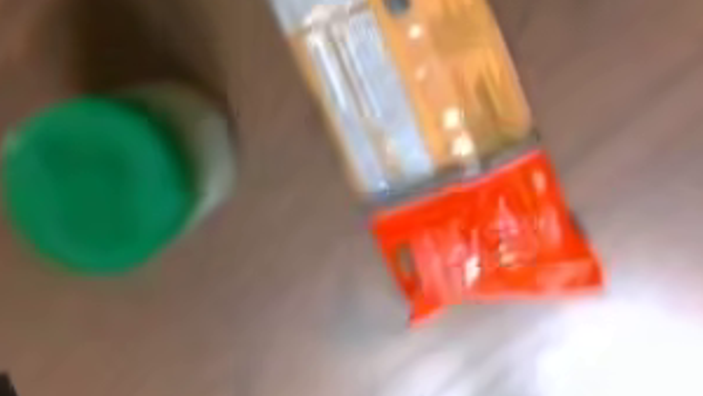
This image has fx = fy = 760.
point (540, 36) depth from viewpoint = 0.326 m
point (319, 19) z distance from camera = 0.311 m
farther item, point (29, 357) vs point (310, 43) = point (29, 357)
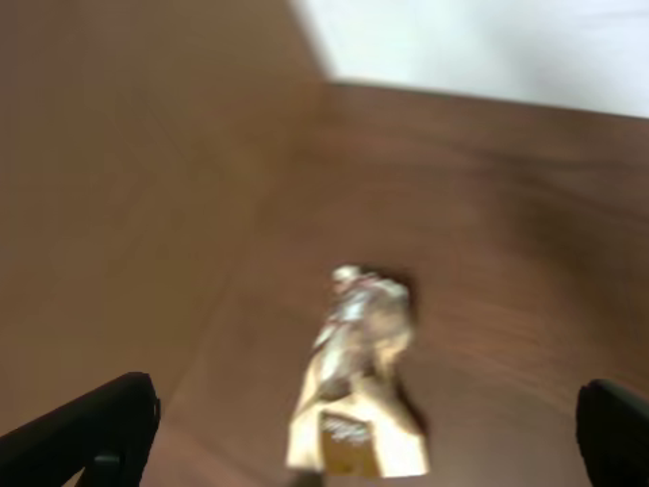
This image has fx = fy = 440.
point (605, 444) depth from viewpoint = 0.078 m
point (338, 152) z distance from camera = 0.639 m
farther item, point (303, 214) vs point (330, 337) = point (303, 214)
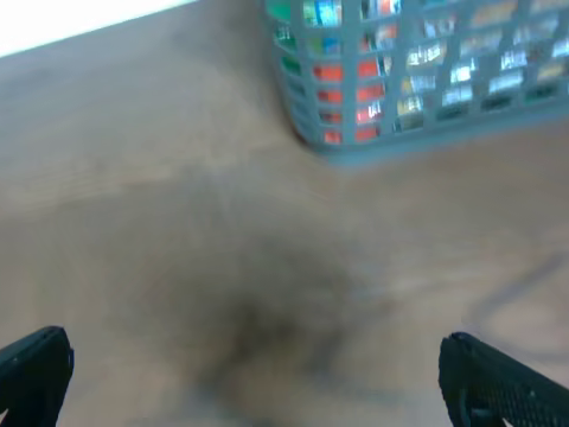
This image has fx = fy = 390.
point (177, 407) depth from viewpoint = 0.268 m
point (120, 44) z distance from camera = 0.542 m
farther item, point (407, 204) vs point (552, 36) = point (407, 204)
